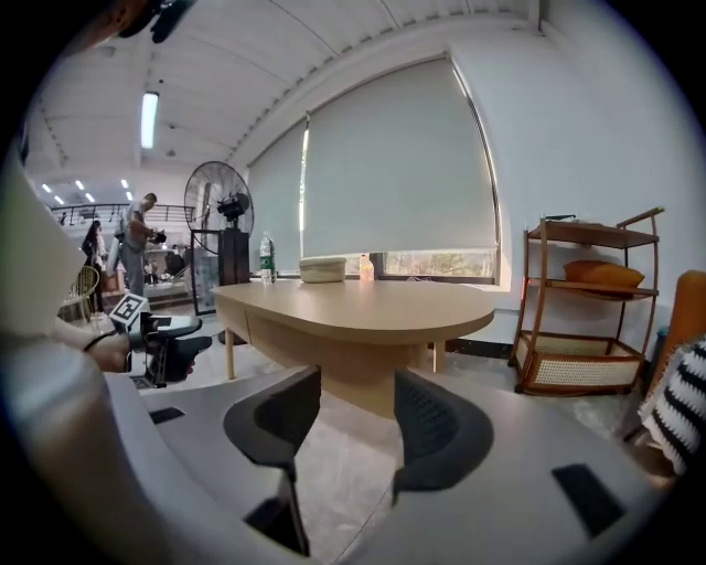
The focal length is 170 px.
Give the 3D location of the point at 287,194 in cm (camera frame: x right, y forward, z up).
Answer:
(-96.4, 204.9, 120.7)

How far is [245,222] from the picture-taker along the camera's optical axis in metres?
2.324

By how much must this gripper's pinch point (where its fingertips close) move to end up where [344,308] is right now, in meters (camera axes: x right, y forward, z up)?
(-0.012, 0.145, 0.013)

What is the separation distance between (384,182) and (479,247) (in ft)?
3.045

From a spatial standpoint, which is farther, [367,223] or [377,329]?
[367,223]

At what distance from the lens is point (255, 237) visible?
2641mm

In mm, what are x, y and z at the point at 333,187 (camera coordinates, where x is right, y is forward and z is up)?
(-248, 1606, 1001)

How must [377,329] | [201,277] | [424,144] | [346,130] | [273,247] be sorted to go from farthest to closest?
[201,277]
[346,130]
[424,144]
[273,247]
[377,329]

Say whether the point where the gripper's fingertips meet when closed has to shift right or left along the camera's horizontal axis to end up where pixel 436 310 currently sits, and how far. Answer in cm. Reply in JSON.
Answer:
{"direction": "right", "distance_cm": 11.6}

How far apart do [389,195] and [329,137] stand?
1181 mm

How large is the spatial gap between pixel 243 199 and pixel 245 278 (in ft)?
4.811

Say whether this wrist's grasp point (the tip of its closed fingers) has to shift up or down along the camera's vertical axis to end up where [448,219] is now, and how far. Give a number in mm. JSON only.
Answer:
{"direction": "up", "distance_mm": 513}

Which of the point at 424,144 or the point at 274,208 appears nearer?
the point at 424,144

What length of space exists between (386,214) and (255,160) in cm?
324.7

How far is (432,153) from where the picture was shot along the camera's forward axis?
3.497 feet

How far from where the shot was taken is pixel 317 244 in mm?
1792

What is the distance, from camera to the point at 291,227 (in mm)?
2029

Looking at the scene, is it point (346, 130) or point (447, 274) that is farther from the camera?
point (346, 130)

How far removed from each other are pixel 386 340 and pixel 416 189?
136.7cm

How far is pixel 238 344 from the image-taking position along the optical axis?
1.111m

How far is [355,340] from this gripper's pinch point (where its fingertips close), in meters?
0.059

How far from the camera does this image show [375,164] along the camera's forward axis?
4.376 ft

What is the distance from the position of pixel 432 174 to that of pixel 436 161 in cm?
12.1

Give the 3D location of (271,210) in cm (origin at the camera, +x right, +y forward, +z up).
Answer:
(-131.2, 228.5, 110.7)

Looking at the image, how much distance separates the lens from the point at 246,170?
2.794 metres

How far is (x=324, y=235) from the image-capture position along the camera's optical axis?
1.721m

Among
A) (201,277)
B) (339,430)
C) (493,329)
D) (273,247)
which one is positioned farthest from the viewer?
(201,277)
